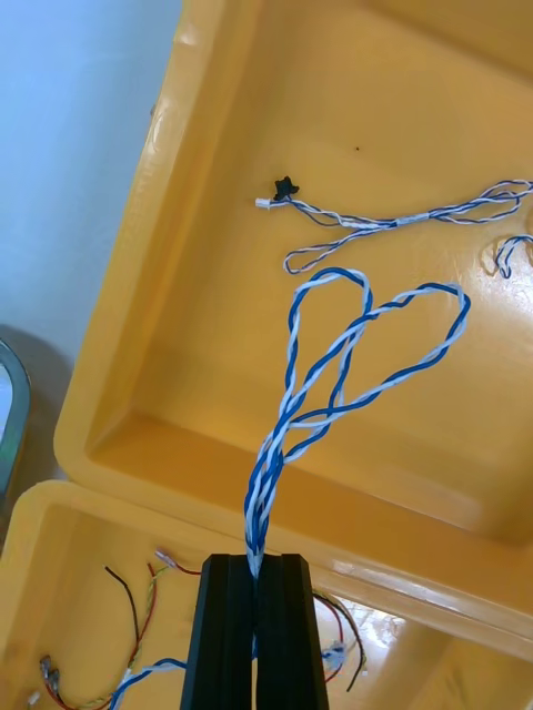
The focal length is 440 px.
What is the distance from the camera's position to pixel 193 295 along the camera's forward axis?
273 millimetres

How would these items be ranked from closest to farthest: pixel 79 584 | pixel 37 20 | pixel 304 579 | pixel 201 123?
pixel 304 579 < pixel 201 123 < pixel 37 20 < pixel 79 584

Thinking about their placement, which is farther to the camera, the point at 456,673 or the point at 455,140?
the point at 456,673

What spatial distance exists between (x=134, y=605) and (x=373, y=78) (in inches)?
15.34

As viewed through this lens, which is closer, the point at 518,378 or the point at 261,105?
the point at 261,105

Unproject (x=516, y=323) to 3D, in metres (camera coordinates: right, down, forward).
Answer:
(0.163, -0.020, 0.274)

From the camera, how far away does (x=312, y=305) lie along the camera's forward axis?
10.76 inches

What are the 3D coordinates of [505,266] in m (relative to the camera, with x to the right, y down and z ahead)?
(0.151, -0.053, 0.265)

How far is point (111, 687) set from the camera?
13.80 inches

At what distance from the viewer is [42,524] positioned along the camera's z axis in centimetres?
24.0

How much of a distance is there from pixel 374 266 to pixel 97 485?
20.2 cm

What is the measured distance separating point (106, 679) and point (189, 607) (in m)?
0.10

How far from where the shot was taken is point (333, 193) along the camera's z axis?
0.840 ft

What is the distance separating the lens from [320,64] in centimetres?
24.0

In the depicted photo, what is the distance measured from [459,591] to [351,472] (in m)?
0.09

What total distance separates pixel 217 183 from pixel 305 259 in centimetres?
6.8

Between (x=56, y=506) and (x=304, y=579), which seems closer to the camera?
(x=304, y=579)

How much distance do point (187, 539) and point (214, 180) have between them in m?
0.20

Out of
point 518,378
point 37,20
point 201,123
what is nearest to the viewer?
point 201,123

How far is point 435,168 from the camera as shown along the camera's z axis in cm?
25.1

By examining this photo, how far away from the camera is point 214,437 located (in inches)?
11.71

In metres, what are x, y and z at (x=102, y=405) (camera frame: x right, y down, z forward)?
(-0.080, 0.027, 0.228)

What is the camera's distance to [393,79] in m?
0.24
